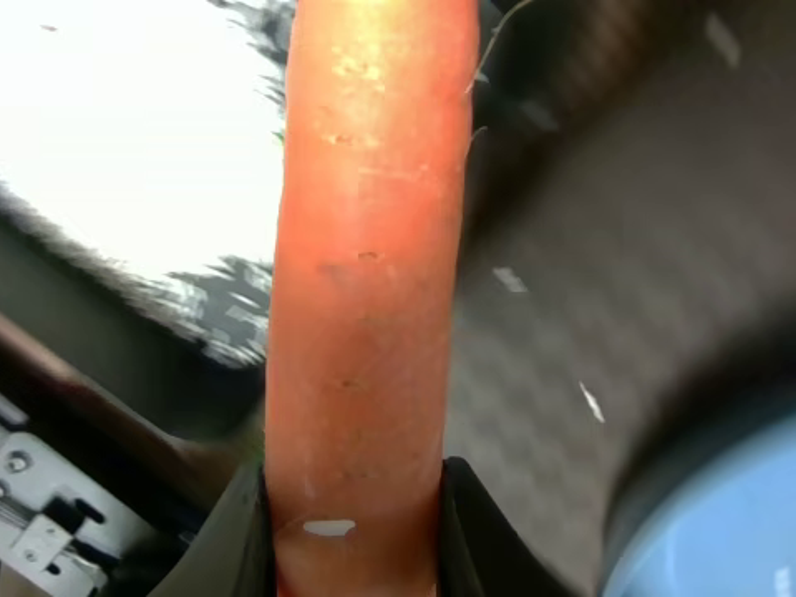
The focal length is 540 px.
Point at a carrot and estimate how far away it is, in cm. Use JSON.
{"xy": [367, 264], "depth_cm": 7.0}
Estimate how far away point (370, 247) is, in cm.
7.0
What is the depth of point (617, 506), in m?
0.220
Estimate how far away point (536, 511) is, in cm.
22.6
